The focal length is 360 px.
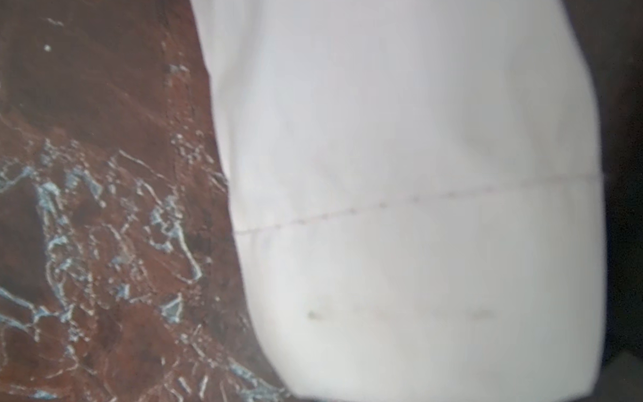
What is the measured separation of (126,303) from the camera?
0.374 ft

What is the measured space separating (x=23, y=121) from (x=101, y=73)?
1.26 inches

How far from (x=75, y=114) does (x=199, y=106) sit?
0.137 ft

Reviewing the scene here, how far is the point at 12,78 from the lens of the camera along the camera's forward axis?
12.3cm

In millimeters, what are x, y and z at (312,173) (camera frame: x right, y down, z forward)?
(-1, -4, 63)

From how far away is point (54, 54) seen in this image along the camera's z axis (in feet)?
0.388

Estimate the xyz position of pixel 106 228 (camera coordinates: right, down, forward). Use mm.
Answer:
(-64, 8, 115)

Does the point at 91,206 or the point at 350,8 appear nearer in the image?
the point at 350,8

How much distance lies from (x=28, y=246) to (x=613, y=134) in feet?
0.549

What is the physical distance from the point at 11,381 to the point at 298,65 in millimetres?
145

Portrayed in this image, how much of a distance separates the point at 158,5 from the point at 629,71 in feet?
0.384

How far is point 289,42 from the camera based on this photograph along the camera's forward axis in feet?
0.214

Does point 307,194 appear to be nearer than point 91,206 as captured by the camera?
Yes

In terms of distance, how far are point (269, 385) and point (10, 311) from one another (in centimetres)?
9.4

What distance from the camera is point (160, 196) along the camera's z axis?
0.109m

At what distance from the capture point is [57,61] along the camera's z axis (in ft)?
0.387

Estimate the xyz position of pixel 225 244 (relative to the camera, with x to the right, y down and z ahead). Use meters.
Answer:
(-0.026, 0.012, 0.103)

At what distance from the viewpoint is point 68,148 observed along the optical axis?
118 mm

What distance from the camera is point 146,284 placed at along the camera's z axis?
11.2 centimetres

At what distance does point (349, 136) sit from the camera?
6.1 cm

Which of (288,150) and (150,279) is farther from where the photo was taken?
(150,279)
